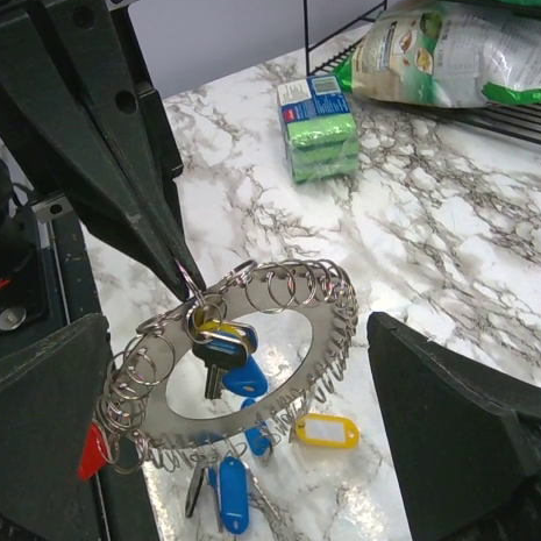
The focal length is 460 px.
Q: Would the green sponge pack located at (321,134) need a longer hook than the blue key located at (246,381) to pull it in to the camera?
(A) yes
(B) no
A: (A) yes
Q: Would the blue key located at (246,381) need a longer hook than the yellow key located at (326,431) to pull it in to the camera?
(A) no
(B) yes
A: (A) no
Q: Picture a shutter sliding up over the image from the bottom. Which gets covered first: the yellow key located at (326,431) or the green sponge pack?
(A) the green sponge pack
(B) the yellow key
A: (B) the yellow key
Q: If an opening were sized for the green sponge pack but the yellow key located at (326,431) needed to pass through, would it be too narrow or too wide?
(A) too narrow
(B) too wide
A: (B) too wide
Q: Which of the green sponge pack or the yellow key located at (326,431) would be the wrong answer to 'which is bigger in real life?'
(A) the yellow key
(B) the green sponge pack
A: (A) the yellow key
